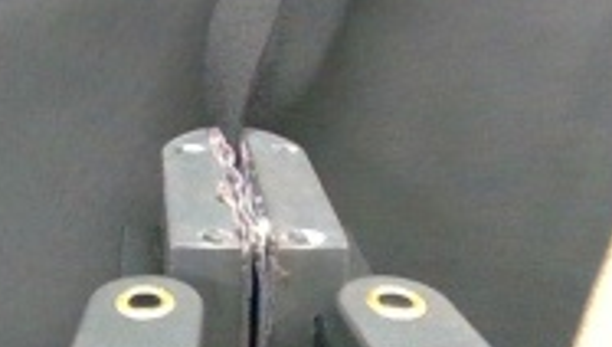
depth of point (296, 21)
13.7 cm
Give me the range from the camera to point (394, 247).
12.8 cm
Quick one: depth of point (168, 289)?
7.1 cm
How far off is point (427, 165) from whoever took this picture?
13.6 cm
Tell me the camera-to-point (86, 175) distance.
13.5 cm
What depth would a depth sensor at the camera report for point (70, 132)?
13.9 cm
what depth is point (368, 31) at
15.3 cm
